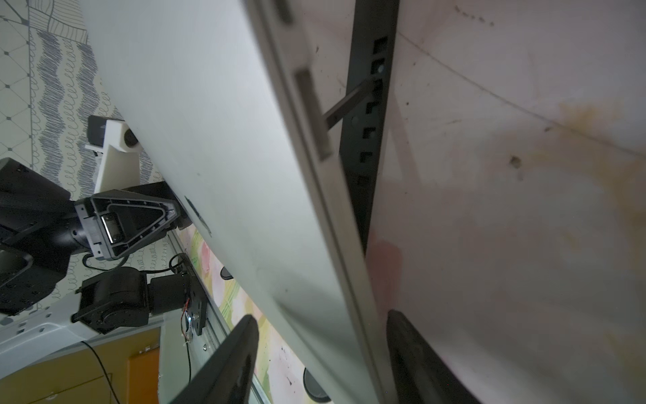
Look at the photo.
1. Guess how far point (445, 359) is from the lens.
4.3 in.
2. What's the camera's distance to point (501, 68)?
Looks like 3.6 in.
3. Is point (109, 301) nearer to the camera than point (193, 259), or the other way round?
Pretty sure it's point (109, 301).
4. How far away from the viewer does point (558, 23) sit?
That's 3.2 in.
